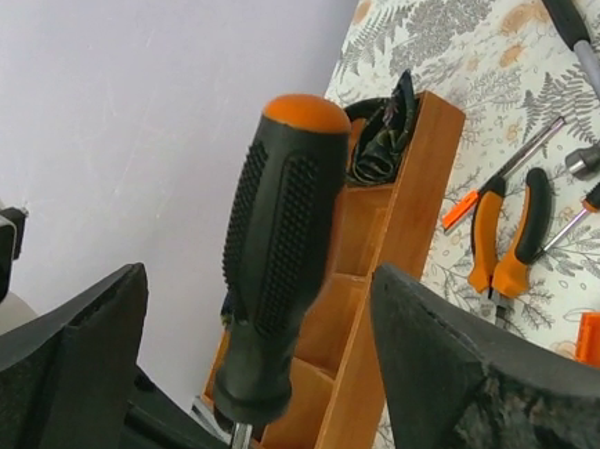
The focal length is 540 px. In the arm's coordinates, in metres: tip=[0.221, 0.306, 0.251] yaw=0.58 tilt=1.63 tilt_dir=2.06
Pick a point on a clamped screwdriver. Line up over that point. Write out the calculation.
Clamped screwdriver: at (286, 214)
Spot straight below the gripper: (256, 278)
Offset right in the picture ≈ 0.026 m
Offset up in the picture ≈ 0.000 m
Picture right, in the arm's axes = (cos(yaw), sin(yaw)) = (cos(0.58), sin(0.58)) = (0.836, 0.548)
Picture up, in the arm's axes = (-sin(yaw), cos(yaw)) = (-0.548, 0.836)
Move = offset right × picture right + offset up × picture up = 0.026 × (0.836, 0.548) + 0.000 × (-0.548, 0.836) = (0.022, 0.014) m
Goal = tip + move = (0.221, 0.306) + (0.022, 0.014) = (0.243, 0.320) m
Length of the move = √(0.022² + 0.014²) = 0.026 m
Lined up before moving (within 0.02 m)? 0.026 ≥ 0.02, so no
